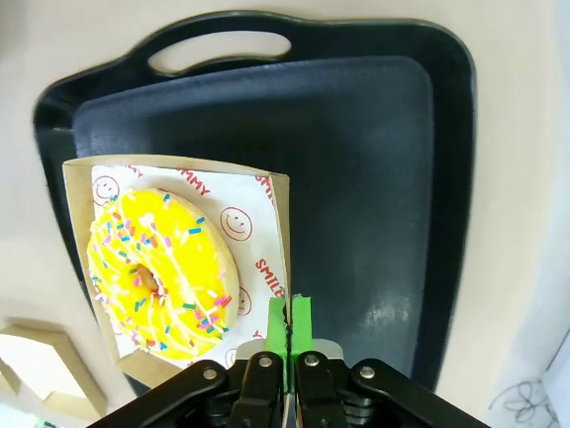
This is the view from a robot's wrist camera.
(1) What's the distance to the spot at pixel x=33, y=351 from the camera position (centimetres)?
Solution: Approximately 32.7 cm.
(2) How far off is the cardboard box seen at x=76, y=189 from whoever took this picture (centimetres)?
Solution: I'd say 16.3 cm.
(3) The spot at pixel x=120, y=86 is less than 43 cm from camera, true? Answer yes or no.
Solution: Yes.
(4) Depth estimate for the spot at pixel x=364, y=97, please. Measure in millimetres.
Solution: Its depth is about 202 mm.
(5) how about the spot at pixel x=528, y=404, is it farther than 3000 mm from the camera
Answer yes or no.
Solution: No.
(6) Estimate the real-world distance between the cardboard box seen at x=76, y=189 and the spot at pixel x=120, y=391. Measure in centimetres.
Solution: Close to 31.1 cm.
